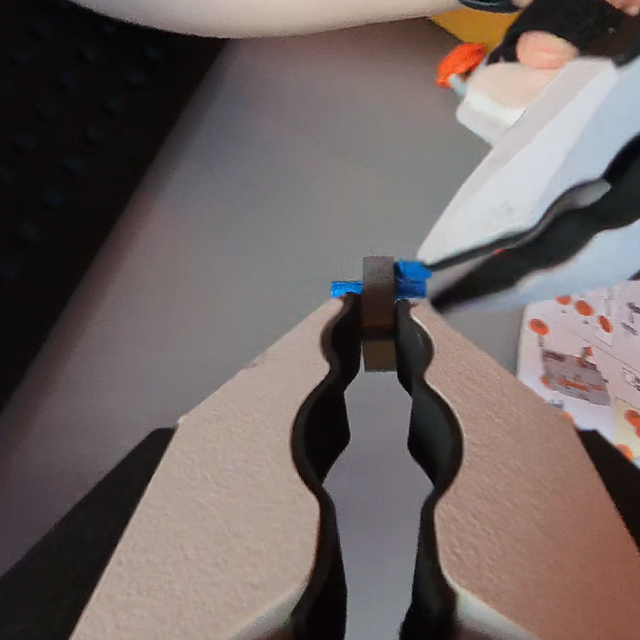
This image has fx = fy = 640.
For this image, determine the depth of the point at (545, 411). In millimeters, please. The depth is 94 millimeters.
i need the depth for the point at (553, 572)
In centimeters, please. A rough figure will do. Roughly 7 centimeters.
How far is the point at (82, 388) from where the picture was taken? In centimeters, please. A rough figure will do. Roughly 31 centimeters from the viewpoint.
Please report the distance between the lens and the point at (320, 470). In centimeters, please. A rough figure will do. 10 centimeters.
